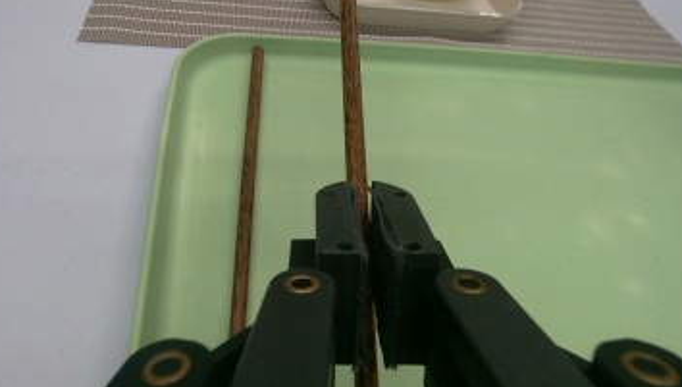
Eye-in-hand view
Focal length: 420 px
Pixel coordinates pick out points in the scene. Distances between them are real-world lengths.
Q: Based on this photo, what's the distance between the spot at pixel (76, 2) and the spot at pixel (193, 235)?
A: 184 millimetres
Q: Now find how far the spot at pixel (503, 307) is from the spot at pixel (663, 79).
A: 327 millimetres
Q: Given 130 millimetres, is the spot at pixel (193, 235) nearer the camera than that? Return a boolean.
A: false
Q: Check whether the distance from the camera to the spot at pixel (307, 314) is below 42 millimetres. Return a boolean.
A: false
Q: Which is the more distant of the spot at pixel (361, 241) and the spot at pixel (76, 2)?
A: the spot at pixel (76, 2)
Q: distance between the spot at pixel (307, 314) and the spot at pixel (498, 332)?
A: 28 millimetres
Q: Estimate how far from the lens the spot at pixel (663, 79) is.
A: 305 millimetres
